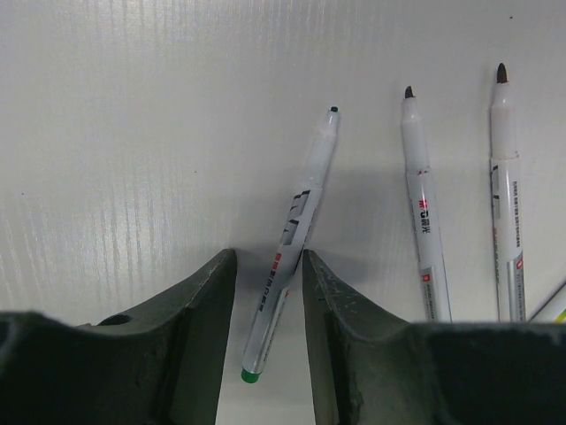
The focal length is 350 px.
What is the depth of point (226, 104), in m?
0.13
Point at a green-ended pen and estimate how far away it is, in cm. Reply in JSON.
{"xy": [287, 257], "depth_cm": 15.0}
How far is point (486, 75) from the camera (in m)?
0.13
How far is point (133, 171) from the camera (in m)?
0.14
